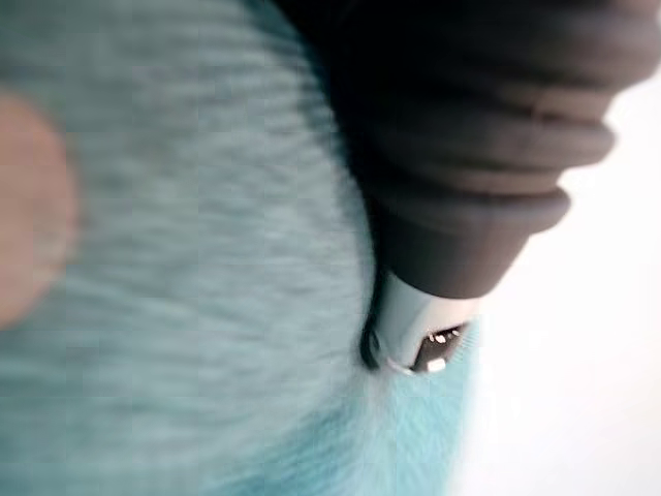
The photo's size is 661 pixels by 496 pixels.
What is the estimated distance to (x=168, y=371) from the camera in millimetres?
87

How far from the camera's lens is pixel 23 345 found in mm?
64

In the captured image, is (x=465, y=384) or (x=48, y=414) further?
(x=465, y=384)

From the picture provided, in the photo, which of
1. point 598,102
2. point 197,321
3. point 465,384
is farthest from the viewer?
point 465,384

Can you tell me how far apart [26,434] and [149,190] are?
5.9 centimetres

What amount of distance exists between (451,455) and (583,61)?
16.6 centimetres

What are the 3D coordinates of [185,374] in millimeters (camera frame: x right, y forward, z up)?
(-44, 90, -34)

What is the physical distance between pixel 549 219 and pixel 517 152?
0.016 m

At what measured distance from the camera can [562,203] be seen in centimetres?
6.7

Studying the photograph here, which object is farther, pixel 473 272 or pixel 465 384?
pixel 465 384

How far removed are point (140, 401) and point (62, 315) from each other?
0.096 ft

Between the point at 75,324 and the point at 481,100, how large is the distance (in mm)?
98

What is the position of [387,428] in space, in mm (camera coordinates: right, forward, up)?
(17, 110, -61)

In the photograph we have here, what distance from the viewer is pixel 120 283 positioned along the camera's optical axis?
0.257 ft

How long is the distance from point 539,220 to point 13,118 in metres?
0.111

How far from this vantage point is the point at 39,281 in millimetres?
64

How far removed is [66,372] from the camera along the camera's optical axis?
6.9 cm

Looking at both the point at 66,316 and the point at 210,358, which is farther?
the point at 210,358

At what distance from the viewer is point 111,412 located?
0.245 ft

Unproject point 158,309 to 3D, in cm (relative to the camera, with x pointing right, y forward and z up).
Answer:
(-5.0, 8.6, -1.5)

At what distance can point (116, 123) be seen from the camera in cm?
7.9

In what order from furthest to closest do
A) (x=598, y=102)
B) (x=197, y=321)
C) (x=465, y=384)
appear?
(x=465, y=384), (x=197, y=321), (x=598, y=102)

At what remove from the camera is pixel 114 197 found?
80 mm
